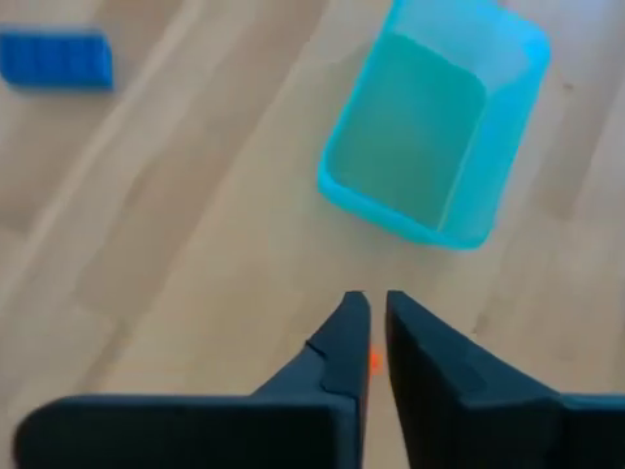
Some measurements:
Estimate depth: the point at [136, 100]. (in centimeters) 32.0
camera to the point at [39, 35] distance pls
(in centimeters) 29.5
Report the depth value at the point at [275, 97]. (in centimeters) 34.2
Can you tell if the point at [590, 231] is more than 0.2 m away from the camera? Yes.
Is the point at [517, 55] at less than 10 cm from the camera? No.
